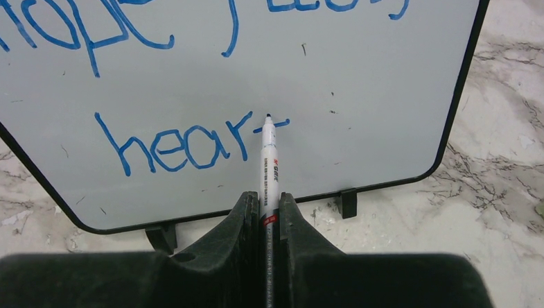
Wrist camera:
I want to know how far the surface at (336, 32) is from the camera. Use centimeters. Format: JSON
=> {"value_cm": 16.6}
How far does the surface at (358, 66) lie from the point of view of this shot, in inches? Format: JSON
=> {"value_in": 7.1}
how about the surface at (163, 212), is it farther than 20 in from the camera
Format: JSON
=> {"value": false}
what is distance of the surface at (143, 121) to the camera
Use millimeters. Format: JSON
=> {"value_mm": 193}
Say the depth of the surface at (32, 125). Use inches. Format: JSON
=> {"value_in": 7.4}
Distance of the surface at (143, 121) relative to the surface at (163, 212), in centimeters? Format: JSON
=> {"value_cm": 8.6}
